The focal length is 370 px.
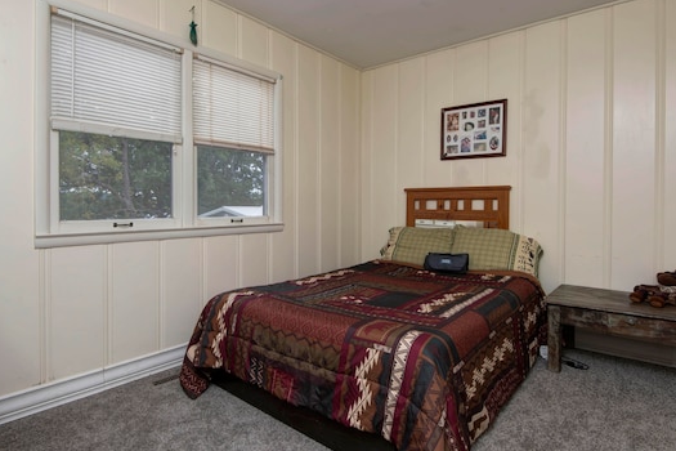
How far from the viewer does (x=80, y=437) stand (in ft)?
6.12

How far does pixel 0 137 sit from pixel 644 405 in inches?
145

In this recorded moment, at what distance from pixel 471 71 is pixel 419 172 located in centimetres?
102

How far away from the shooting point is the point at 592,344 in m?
2.76

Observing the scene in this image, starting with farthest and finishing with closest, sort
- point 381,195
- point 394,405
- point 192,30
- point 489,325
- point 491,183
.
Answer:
point 381,195
point 491,183
point 192,30
point 489,325
point 394,405

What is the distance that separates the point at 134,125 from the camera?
7.82 ft

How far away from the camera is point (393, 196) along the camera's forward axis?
384 cm

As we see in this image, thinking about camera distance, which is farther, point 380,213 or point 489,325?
point 380,213

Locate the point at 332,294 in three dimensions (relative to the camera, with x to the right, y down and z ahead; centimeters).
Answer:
(-2, 41, 225)

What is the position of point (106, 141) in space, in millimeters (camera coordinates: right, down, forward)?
(-1403, -518, 2318)

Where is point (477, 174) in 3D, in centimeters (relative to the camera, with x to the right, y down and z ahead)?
(126, -46, 327)

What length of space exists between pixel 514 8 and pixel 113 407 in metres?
3.68

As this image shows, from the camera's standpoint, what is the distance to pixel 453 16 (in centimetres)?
281

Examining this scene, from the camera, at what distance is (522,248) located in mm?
2852

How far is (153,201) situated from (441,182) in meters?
2.41

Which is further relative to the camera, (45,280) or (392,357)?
(45,280)

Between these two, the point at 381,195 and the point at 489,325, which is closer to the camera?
the point at 489,325

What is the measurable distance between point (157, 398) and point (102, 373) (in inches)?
15.8

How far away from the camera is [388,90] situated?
3825 mm

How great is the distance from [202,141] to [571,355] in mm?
3100

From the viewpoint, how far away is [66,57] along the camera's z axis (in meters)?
2.14

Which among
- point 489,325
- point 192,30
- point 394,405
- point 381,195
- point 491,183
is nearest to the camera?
point 394,405

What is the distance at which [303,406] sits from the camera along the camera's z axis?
174 cm
